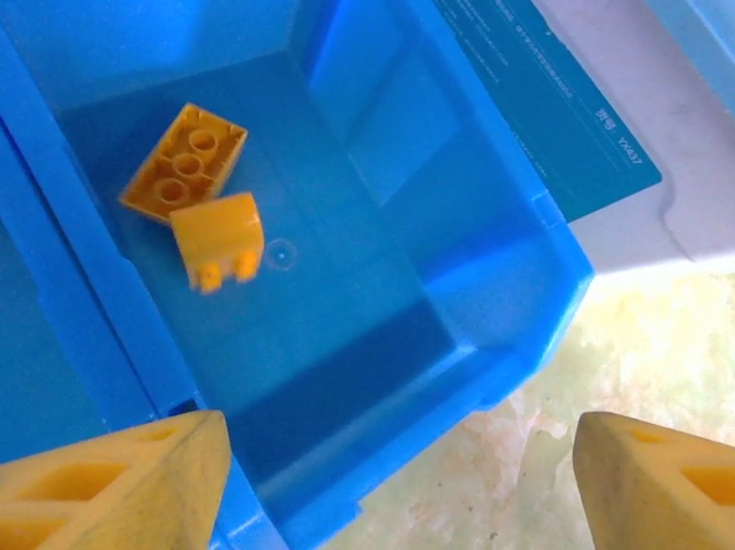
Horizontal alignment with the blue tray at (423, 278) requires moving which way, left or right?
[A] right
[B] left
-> [A]
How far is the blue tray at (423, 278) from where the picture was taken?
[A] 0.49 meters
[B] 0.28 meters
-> [B]
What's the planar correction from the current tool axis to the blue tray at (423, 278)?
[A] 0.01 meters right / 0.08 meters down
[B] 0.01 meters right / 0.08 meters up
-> [A]
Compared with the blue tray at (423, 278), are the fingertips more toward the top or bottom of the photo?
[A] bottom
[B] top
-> [A]
